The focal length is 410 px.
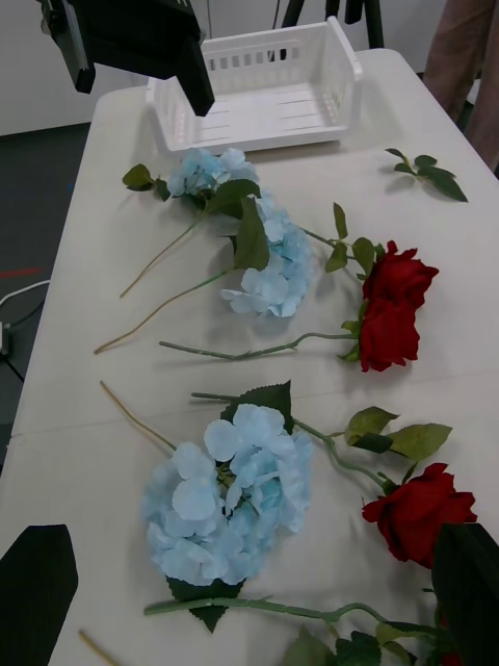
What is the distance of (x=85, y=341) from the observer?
1.810ft

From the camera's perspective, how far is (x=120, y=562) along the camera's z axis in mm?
391

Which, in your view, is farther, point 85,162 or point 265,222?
point 85,162

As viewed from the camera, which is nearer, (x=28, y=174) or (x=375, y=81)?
(x=375, y=81)

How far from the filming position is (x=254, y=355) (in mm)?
509

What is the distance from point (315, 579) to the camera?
36.6cm

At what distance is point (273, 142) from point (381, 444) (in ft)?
1.851

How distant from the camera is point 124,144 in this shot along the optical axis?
0.842m

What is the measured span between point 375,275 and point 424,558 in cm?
30.5

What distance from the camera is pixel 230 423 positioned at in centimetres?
38.3

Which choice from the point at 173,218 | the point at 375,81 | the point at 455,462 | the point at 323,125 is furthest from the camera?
the point at 375,81

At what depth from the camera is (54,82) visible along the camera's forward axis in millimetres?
2222

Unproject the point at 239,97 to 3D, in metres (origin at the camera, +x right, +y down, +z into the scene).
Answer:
(-0.010, -0.517, 0.885)

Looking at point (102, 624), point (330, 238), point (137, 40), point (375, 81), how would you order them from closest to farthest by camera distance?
point (137, 40), point (102, 624), point (330, 238), point (375, 81)

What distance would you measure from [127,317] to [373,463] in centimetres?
36.6

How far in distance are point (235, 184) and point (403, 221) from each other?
0.263m

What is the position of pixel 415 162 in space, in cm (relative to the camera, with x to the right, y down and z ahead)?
(29.2, -29.3, 69.2)

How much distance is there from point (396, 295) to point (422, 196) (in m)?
0.268

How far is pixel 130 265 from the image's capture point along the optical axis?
628 mm

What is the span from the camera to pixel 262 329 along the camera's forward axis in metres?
0.532

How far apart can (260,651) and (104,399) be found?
0.307 meters

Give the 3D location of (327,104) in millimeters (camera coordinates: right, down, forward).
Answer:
(169, -463, 818)

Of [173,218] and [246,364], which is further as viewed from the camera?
[173,218]
